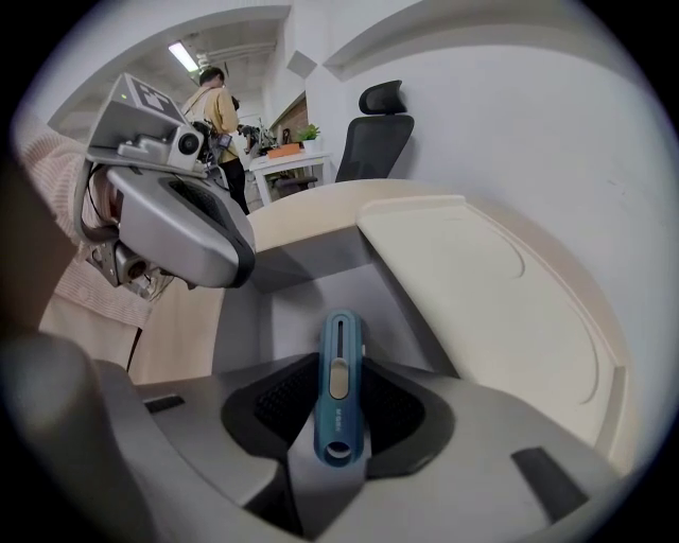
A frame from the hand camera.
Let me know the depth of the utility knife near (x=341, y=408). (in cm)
The distance between the lens and the utility knife near (x=341, y=408) is 8.6 cm.
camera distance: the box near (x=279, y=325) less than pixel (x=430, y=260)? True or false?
false
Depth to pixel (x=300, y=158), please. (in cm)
Pixel (x=300, y=158) sits 98.0 cm from the camera.
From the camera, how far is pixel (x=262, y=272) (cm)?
Seen from the camera, pixel (x=262, y=272) lies at a depth of 14.6 cm.
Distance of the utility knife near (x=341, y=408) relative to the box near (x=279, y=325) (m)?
The box near (x=279, y=325) and the utility knife near (x=341, y=408) are 0.087 m apart.
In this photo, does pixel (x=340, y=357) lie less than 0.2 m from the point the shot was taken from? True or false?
true
